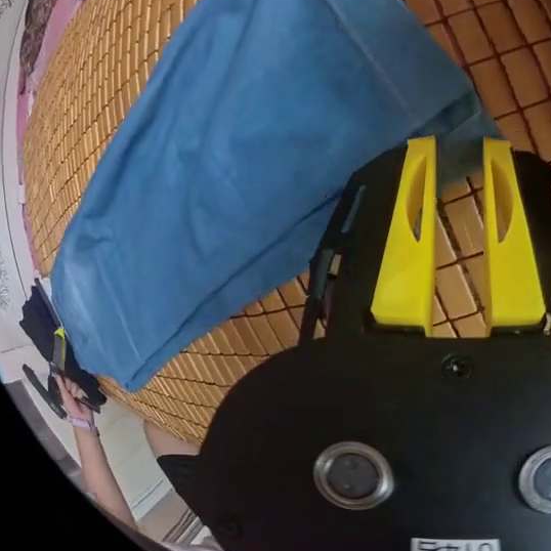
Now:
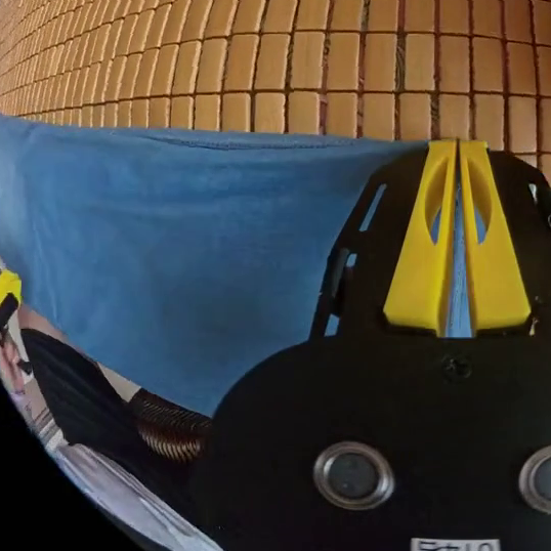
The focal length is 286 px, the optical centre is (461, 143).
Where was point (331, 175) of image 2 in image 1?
hidden
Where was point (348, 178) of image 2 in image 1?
hidden
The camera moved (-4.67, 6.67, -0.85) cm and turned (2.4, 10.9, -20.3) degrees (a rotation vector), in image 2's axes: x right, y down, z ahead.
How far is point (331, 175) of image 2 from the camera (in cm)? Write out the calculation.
In image 1: hidden, so can't triangulate
Depth by eye ≈ 16.3 cm
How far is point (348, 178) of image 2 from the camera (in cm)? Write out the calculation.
In image 1: hidden, so can't triangulate
Depth by eye ≈ 16.5 cm
